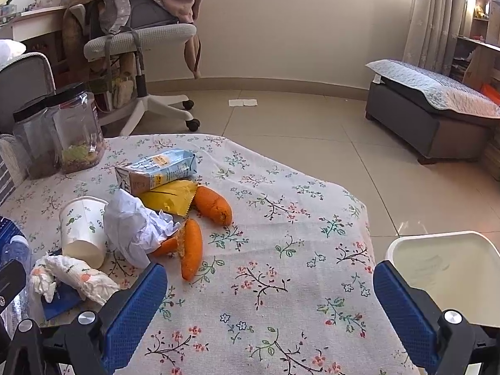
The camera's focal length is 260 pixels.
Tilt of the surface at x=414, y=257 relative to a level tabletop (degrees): 85 degrees
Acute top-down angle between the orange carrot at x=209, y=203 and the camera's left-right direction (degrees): 48 degrees
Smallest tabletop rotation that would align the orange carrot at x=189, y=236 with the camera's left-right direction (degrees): 81 degrees
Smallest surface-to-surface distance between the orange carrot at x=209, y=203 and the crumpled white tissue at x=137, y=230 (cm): 3.9 cm
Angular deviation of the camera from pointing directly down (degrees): 52 degrees
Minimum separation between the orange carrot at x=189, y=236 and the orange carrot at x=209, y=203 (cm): 2.2 cm
